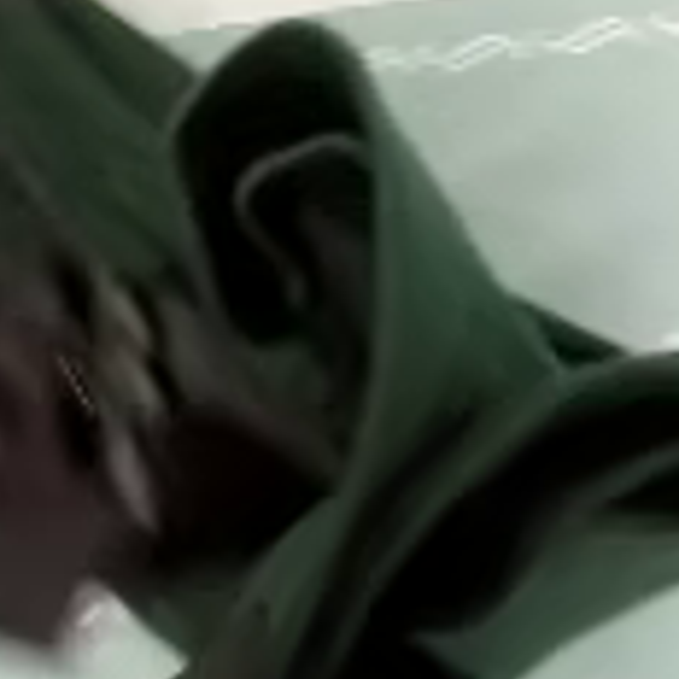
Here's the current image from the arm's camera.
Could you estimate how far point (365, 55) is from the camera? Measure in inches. It's roughly 17.2 inches from the lens.
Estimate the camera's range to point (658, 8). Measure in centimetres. Its depth is about 40.6 centimetres.
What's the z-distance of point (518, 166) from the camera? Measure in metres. About 0.418 metres.
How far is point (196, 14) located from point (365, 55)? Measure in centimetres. Approximately 6.3 centimetres.
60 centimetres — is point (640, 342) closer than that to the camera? Yes.
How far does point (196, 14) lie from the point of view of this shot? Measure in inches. Maybe 18.0 inches.
